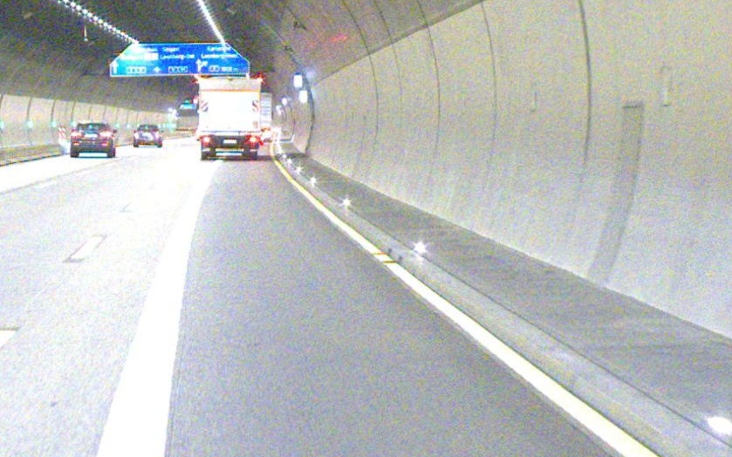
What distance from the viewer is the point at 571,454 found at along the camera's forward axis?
13926 mm

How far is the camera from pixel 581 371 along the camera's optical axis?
59.4 feet

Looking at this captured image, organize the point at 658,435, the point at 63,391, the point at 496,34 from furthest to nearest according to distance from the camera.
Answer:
the point at 496,34 → the point at 63,391 → the point at 658,435

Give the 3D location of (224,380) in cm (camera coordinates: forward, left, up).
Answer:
(1760, 83, -89)

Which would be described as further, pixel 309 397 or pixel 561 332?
pixel 561 332

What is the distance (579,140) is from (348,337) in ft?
36.6

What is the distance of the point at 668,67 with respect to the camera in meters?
25.6

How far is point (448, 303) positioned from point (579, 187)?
19.4ft

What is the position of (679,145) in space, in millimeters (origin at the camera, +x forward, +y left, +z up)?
(24828, -2585, 684)

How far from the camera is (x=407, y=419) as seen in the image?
15.3 meters

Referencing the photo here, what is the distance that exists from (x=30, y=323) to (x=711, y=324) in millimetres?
4950

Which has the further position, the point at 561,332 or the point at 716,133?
the point at 716,133

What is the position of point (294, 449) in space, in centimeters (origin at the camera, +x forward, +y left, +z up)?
(1422, 34, -104)

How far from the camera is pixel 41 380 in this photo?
17.4m

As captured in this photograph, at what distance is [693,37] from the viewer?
24063mm

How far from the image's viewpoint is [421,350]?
19.9 meters

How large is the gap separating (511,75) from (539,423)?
25.1m

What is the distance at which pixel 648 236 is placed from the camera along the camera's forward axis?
25.6 m

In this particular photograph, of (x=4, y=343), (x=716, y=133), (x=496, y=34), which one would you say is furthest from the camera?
(x=496, y=34)

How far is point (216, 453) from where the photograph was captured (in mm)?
13749

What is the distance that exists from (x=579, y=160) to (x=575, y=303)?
7.73 meters

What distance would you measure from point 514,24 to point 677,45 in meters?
13.9

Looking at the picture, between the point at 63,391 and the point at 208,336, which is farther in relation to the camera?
the point at 208,336
